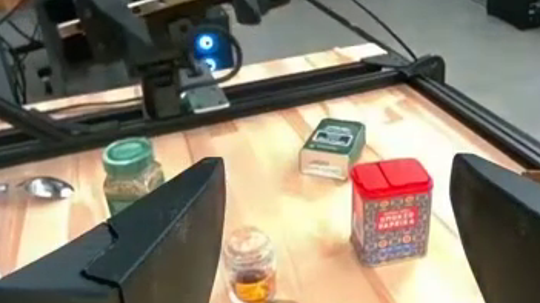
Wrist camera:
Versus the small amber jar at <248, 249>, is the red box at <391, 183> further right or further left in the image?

Right

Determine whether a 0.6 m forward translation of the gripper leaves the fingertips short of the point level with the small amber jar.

No

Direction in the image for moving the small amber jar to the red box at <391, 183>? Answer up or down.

Up

